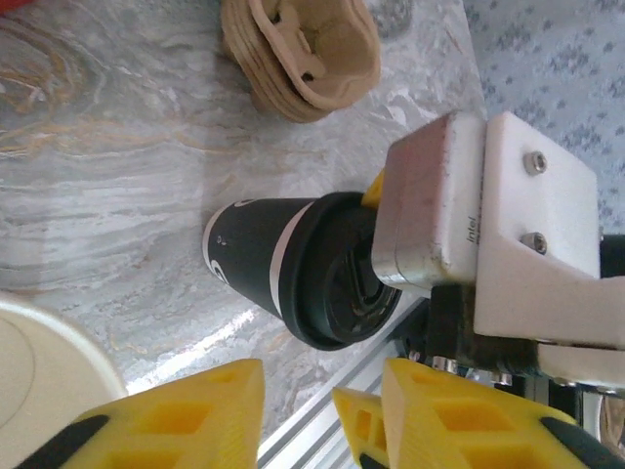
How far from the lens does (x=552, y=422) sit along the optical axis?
6.1 cm

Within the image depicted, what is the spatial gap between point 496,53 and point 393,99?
1.006ft

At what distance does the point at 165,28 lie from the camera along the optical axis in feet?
0.861

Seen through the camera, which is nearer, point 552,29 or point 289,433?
point 289,433

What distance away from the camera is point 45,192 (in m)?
0.214

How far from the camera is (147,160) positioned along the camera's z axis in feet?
0.826

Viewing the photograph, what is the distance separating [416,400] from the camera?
0.223 ft

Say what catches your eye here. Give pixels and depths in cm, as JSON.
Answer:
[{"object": "white paper cup", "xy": [39, 371], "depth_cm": 17.6}, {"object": "black coffee cup", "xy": [264, 270], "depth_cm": 20.3}]

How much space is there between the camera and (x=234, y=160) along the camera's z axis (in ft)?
0.967

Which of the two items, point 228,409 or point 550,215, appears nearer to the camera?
point 228,409

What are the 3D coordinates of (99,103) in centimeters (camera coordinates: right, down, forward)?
(-13.4, -8.1, 23.4)

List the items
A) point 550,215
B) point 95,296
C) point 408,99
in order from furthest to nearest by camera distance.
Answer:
point 408,99, point 95,296, point 550,215

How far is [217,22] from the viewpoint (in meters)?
0.288

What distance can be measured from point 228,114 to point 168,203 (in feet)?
0.276

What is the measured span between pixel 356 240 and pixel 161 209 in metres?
0.144

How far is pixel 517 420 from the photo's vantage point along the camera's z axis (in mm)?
61

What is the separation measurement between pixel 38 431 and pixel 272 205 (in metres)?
0.155

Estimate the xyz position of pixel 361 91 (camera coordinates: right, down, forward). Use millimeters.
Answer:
(33, -105, 280)
